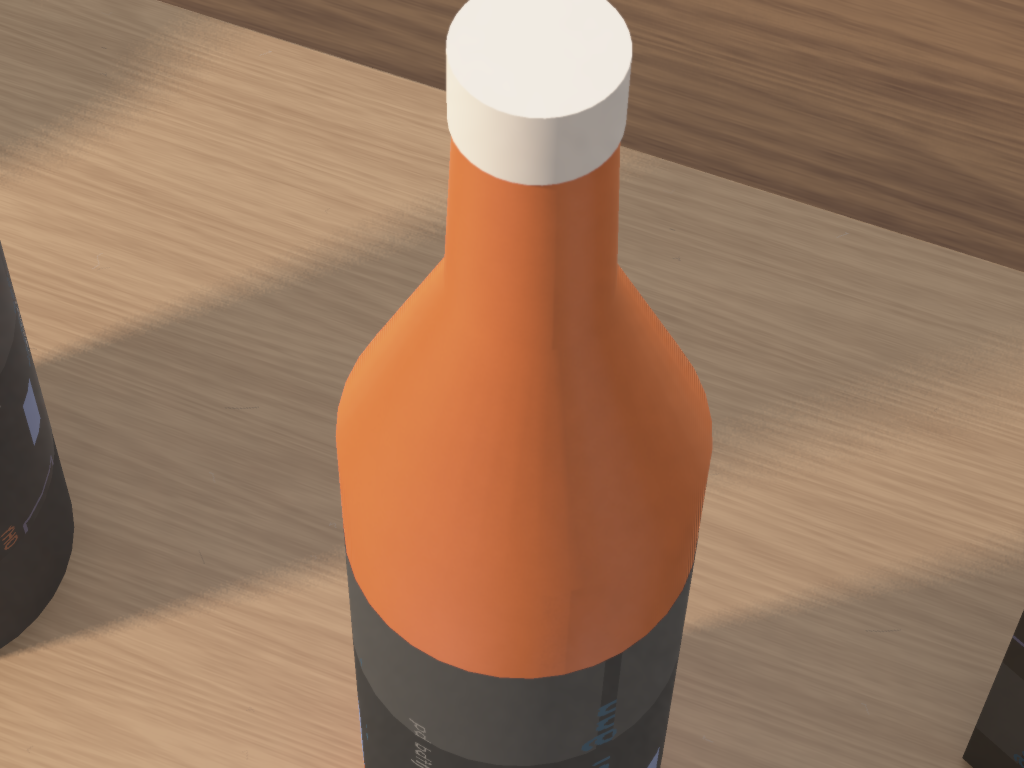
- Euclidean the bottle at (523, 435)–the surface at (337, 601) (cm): 24
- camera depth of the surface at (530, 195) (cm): 39
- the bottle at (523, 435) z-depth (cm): 44
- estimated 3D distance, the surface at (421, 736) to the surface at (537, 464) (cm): 11
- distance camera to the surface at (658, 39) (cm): 191
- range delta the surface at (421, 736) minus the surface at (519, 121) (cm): 15
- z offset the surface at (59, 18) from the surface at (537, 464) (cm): 34
